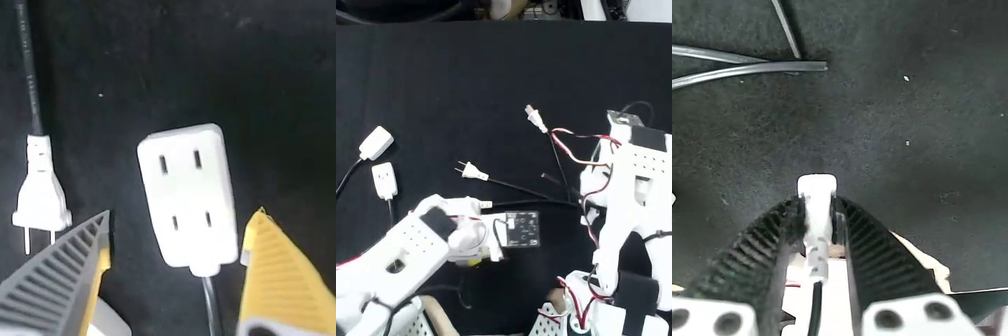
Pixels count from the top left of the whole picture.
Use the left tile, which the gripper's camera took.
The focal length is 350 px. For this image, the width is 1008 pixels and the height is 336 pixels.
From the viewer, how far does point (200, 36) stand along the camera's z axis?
0.140 metres

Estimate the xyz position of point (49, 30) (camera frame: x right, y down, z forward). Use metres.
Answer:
(-0.051, -0.059, 0.149)

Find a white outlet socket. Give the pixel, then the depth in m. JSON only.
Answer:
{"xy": [191, 194], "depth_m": 0.134}

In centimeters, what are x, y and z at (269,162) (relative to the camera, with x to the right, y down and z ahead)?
(4.0, -0.2, 14.6)

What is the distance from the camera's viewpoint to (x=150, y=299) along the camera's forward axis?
16.8cm

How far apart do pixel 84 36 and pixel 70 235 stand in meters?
0.086

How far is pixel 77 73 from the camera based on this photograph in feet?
0.497

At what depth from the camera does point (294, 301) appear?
90 mm

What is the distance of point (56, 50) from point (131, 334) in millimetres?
137

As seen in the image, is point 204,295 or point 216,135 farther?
point 204,295

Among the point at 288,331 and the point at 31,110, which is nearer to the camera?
the point at 288,331

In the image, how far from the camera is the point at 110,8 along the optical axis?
144mm

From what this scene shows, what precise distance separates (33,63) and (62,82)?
0.63 inches

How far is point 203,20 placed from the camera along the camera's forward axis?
0.139m

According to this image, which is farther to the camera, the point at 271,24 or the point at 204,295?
the point at 204,295

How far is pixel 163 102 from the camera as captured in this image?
14.8cm

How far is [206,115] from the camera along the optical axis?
0.480 ft
